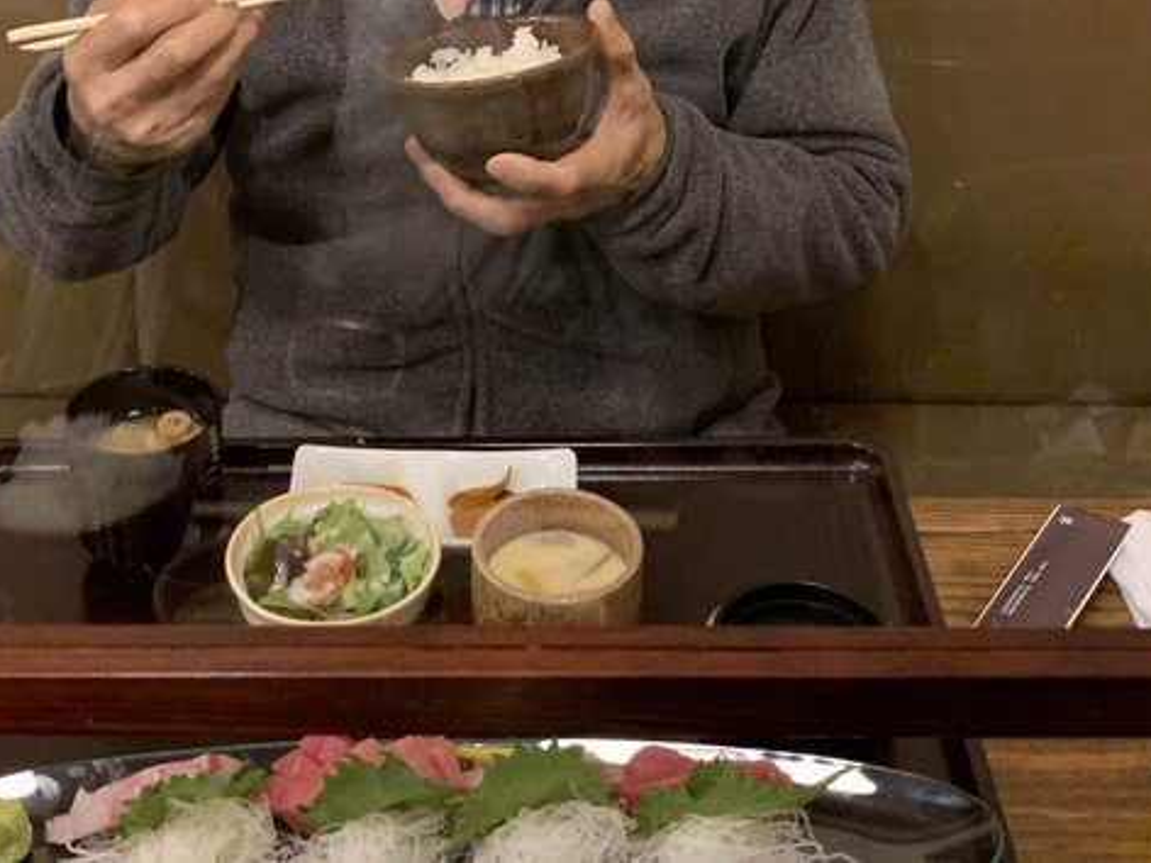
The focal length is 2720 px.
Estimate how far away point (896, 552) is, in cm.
128.1
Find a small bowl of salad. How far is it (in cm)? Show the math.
Pixel: (335, 559)
Edge pixels: (225, 566), (440, 552)
Apparent span = sqrt((440 - 225)^2 + (566 - 552)^2) = 215 px
Physical span ≈ 9.3 cm
Depth = focal length * physical span / apparent span = 2720 * 9.3 / 215 = 117.7 cm
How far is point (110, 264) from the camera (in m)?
1.304
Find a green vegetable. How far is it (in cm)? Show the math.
Pixel: (723, 795)
Edge pixels: (637, 805), (844, 771)
Apparent span = sqrt((844 - 637)^2 + (805 - 771)^2) = 210 px
Physical span ≈ 8.0 cm
Depth = focal length * physical span / apparent span = 2720 * 8.0 / 210 = 103.6 cm
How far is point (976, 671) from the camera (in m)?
0.925
